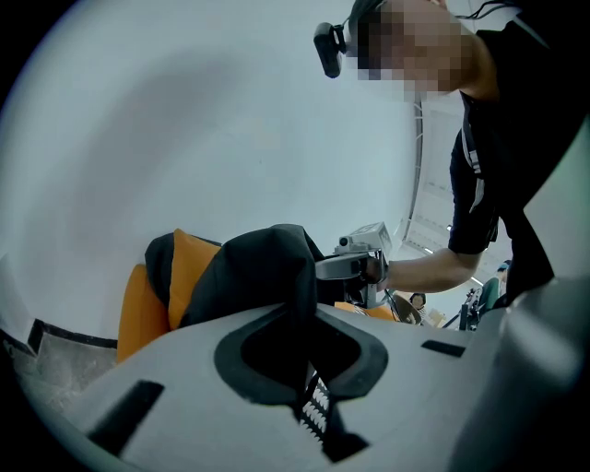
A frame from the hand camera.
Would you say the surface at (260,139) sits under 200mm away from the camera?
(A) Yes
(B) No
B
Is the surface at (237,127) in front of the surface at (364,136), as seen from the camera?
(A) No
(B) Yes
B
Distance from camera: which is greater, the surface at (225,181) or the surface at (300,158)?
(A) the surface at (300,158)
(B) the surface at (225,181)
A
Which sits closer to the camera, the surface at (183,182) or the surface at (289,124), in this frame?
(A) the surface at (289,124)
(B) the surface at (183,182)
B
